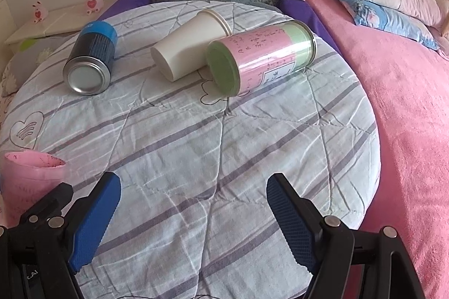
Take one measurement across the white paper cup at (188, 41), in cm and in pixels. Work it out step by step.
True span ≈ 6.0 cm
Endpoints: (178, 27), (206, 64)
Apparent span = sqrt((206 - 178)^2 + (64 - 27)^2) = 46 px
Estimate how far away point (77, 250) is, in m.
0.061
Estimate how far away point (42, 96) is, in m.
0.293
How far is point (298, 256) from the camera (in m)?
0.070
